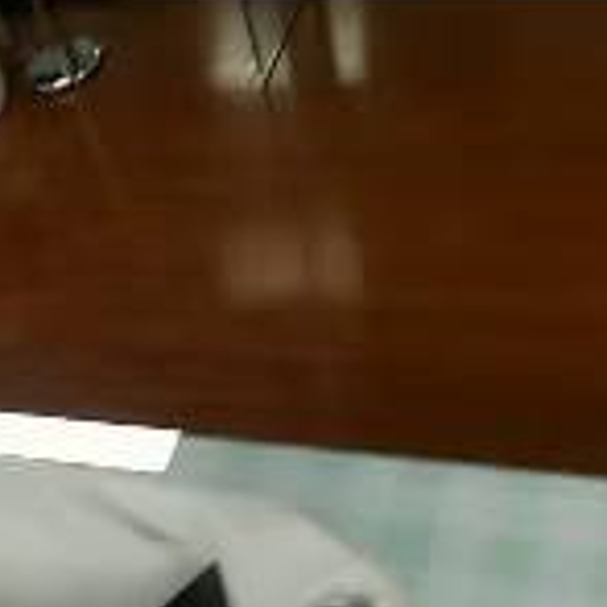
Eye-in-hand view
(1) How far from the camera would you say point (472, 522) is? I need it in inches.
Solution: 27.8 inches
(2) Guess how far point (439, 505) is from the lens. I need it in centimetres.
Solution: 72.0 centimetres
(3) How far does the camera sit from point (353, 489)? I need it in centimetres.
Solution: 74.3 centimetres
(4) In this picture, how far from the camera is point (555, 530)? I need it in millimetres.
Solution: 690 millimetres
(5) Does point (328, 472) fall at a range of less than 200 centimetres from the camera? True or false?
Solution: true
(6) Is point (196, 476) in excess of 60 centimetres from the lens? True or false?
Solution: true
